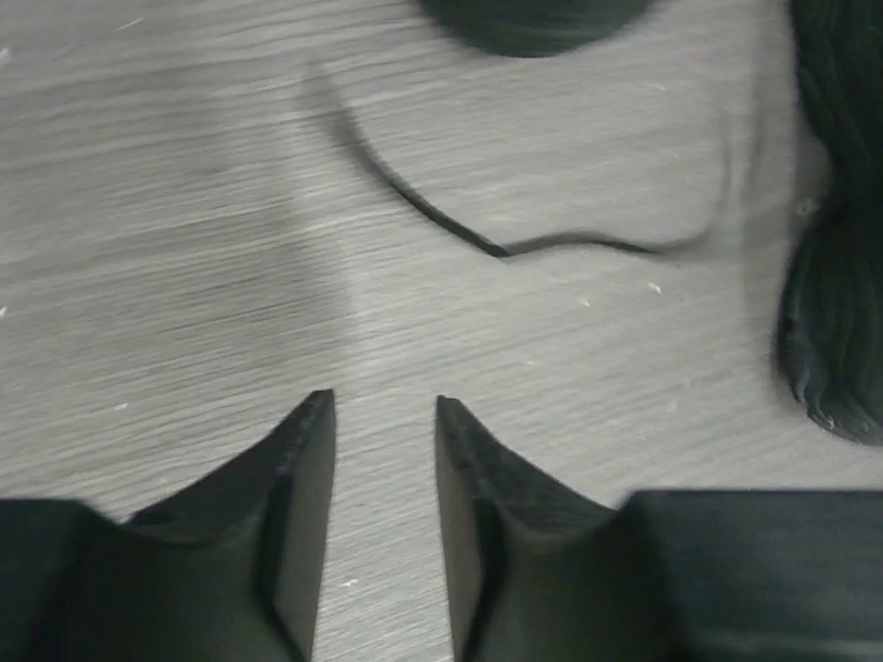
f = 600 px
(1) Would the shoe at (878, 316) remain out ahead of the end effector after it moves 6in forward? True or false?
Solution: False.
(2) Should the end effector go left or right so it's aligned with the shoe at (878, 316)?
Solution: Right.
